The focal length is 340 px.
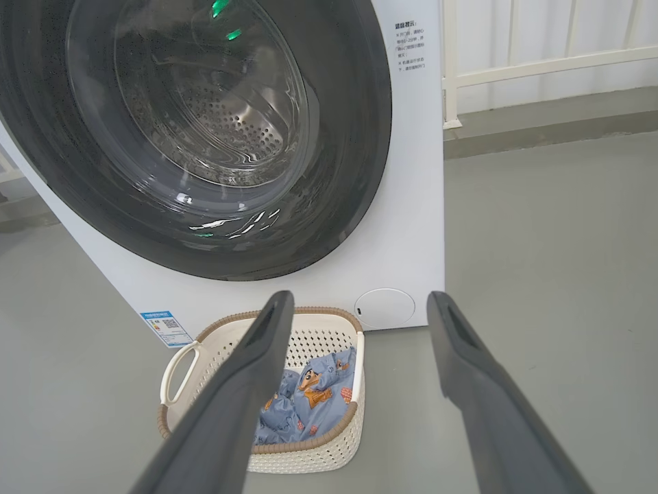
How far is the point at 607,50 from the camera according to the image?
1.012 meters

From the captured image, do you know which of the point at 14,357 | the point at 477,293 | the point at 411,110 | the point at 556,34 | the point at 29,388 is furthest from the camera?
the point at 556,34

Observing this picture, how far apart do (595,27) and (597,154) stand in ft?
1.362

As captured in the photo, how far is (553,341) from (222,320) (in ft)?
1.804

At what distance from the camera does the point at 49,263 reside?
48.31 inches

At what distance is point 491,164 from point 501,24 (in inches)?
17.57

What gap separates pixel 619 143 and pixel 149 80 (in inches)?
49.37

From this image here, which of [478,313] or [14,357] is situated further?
[14,357]

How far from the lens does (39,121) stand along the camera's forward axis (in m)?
0.416

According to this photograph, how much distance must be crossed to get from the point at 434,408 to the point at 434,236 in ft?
0.852

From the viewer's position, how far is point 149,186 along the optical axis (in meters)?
0.489

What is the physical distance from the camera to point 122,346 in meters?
0.791

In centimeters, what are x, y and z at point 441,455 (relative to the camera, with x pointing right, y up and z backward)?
(15.3, -28.4, -45.2)

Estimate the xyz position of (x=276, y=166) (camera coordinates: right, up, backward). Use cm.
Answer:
(-7.3, 11.1, -47.5)

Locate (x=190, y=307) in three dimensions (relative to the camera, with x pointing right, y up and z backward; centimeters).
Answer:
(-24.7, -10.8, -62.3)

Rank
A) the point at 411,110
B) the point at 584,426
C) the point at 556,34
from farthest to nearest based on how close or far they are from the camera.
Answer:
the point at 556,34 → the point at 584,426 → the point at 411,110

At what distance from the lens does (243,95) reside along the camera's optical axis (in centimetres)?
43.9

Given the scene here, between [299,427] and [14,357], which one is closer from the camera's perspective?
[299,427]

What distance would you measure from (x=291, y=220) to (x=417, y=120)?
19.8cm

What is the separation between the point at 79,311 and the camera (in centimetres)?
94.8

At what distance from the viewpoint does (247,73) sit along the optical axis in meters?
0.419

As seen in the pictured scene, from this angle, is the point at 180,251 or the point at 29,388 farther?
the point at 29,388

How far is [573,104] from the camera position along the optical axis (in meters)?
1.132
